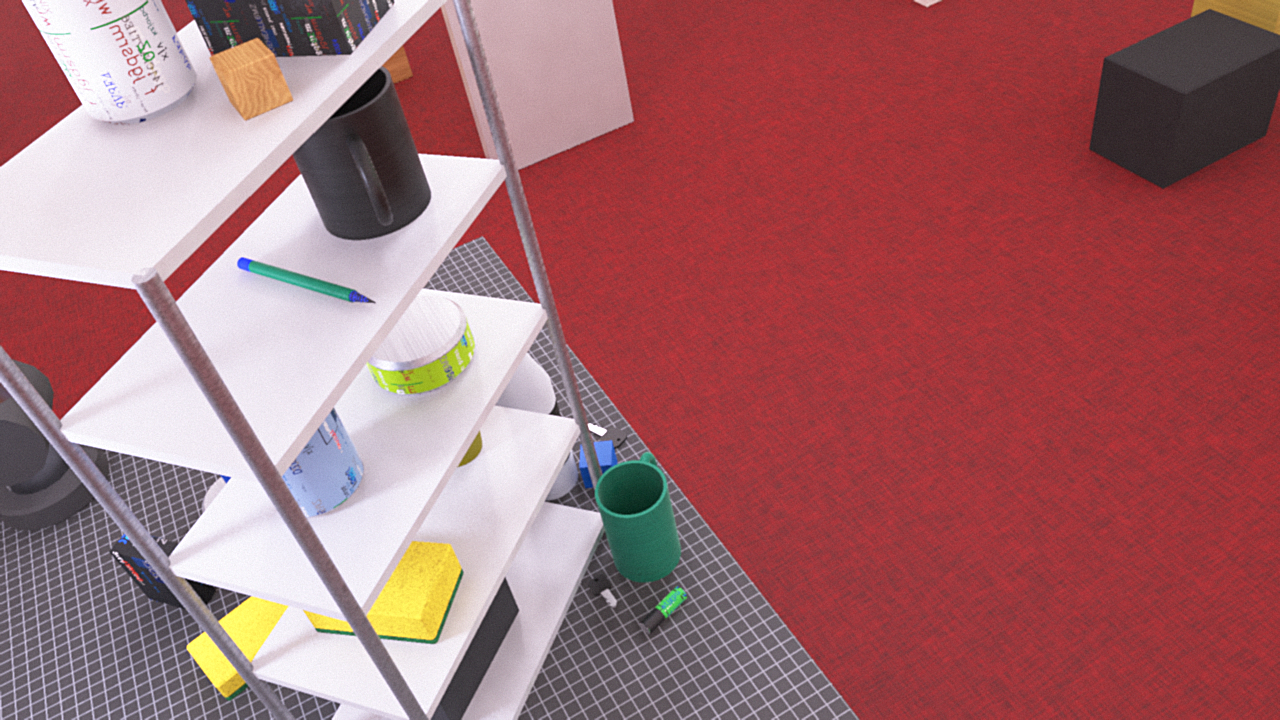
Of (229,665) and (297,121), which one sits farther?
(229,665)

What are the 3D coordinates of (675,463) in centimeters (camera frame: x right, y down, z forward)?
(6.8, 19.7, 197.5)

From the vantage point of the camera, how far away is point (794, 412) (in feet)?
6.634

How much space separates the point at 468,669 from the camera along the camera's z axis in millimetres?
901

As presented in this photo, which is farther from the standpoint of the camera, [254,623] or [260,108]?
[254,623]

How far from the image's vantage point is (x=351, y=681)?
78.6cm

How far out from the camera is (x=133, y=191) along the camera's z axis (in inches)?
20.60

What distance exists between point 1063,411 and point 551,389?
1.262 metres

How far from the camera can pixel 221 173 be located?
0.523 metres

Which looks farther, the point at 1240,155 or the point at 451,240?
the point at 1240,155

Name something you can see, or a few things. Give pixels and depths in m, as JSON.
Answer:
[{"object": "key", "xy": [610, 435], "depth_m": 1.130}, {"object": "battery", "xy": [663, 610], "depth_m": 0.948}]

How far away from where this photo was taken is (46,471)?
1.154m

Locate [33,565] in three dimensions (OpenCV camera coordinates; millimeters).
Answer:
(-661, 224, 1128)

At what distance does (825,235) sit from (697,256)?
301 mm

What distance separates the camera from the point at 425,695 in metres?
0.768

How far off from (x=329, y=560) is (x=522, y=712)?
362mm

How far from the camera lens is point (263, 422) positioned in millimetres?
593

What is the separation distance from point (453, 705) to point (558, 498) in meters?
0.258
